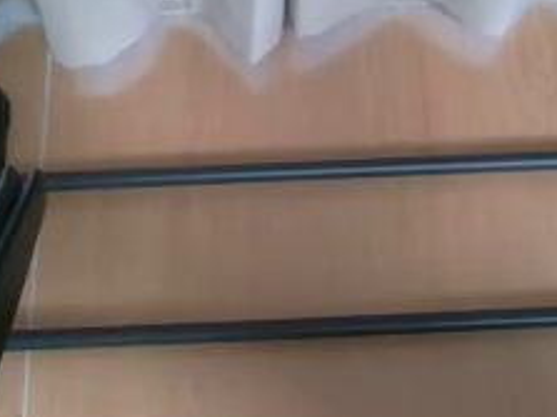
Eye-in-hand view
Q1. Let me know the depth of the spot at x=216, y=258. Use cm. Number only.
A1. 82.0

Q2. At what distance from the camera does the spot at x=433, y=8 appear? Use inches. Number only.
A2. 36.7

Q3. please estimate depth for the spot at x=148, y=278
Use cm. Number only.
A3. 81.2

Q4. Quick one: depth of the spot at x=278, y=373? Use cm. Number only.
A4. 77.5

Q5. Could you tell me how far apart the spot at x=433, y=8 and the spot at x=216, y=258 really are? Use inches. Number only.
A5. 15.1

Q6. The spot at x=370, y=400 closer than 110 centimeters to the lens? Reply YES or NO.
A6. YES

